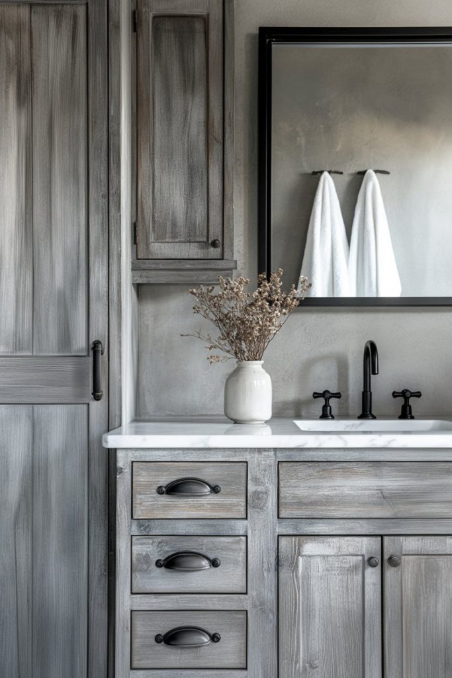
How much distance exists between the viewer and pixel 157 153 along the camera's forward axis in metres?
1.97

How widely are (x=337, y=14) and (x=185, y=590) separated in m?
1.89

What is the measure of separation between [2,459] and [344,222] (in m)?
1.29

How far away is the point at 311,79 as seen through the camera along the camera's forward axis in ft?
7.04

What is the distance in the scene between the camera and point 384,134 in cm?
214

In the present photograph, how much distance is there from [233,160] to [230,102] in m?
0.18

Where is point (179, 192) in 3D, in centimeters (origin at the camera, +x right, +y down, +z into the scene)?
(-14, -45, 196)

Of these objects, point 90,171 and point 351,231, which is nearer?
point 90,171

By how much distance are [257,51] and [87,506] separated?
1.58 metres

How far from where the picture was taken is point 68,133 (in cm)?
177

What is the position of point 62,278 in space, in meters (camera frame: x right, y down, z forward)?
(-0.45, -0.17, 1.76)

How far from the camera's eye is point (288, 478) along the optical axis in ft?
5.22

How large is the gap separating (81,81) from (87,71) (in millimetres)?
31

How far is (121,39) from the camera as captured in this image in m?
1.78

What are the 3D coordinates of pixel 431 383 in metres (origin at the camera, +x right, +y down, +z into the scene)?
(0.70, 0.15, 2.19)

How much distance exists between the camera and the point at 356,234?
2.13 metres

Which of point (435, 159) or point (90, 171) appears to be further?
point (435, 159)

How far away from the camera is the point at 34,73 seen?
177 centimetres

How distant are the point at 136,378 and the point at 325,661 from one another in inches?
41.0

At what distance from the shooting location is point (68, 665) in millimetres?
1713

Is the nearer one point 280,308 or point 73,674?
point 73,674
